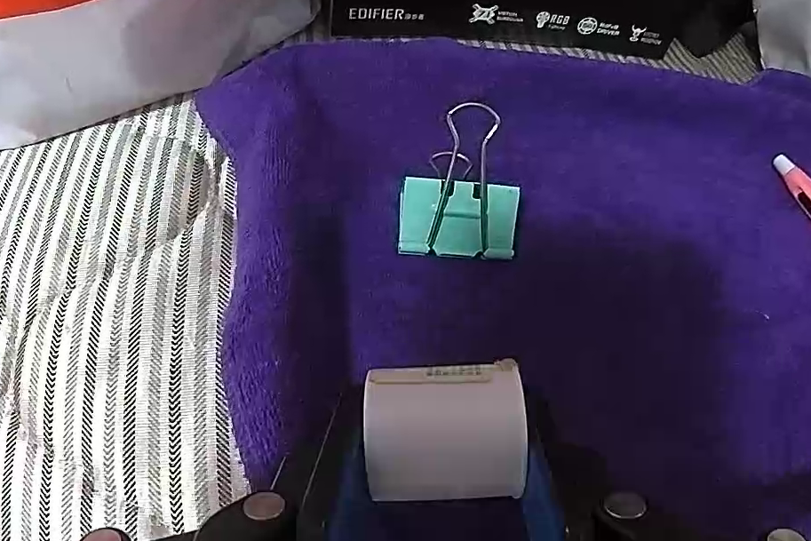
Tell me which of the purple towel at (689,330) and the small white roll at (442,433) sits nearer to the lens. the small white roll
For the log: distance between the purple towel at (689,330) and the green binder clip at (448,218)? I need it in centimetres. 10.3 centimetres
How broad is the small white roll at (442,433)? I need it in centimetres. 3.0 centimetres
